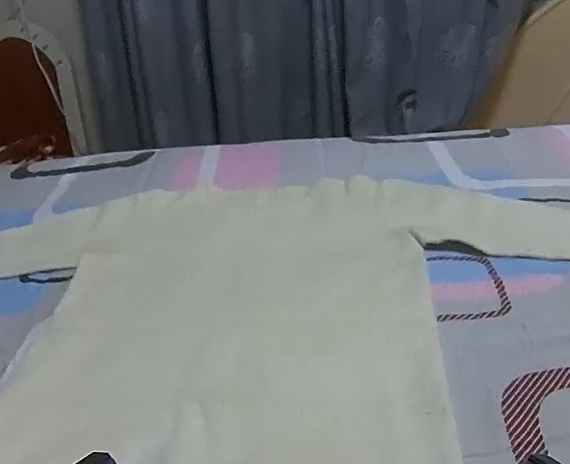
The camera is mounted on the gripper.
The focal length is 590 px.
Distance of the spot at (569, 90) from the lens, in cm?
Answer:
164.0 centimetres
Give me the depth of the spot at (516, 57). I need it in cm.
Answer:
160.9 centimetres
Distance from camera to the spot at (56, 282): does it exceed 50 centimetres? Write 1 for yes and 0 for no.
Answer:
1
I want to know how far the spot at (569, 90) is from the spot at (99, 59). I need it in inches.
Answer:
55.0 inches
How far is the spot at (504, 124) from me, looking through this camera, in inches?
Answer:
66.7 inches
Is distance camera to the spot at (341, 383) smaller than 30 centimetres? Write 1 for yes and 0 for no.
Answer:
0
